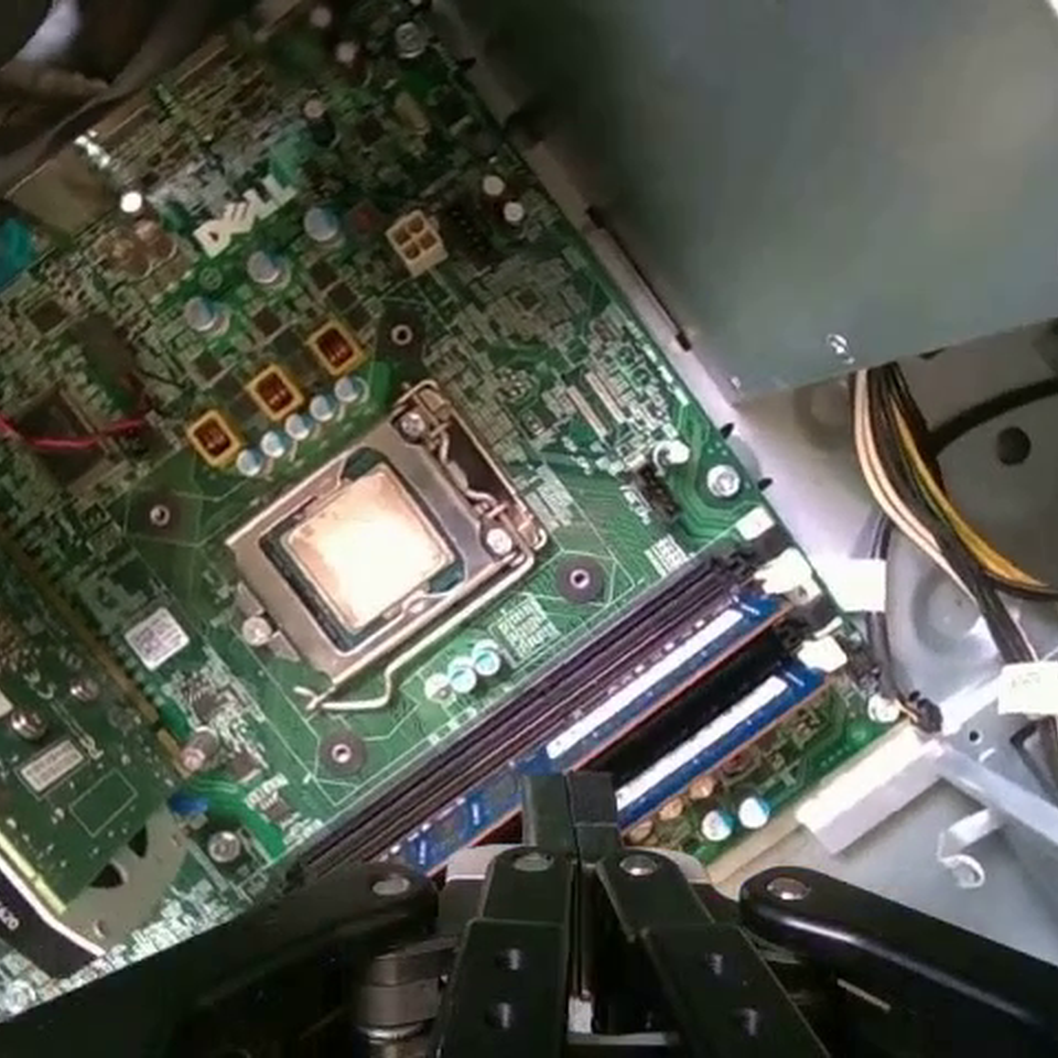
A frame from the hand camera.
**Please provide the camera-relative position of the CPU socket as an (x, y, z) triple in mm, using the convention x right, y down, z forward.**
[-29, 3, 214]

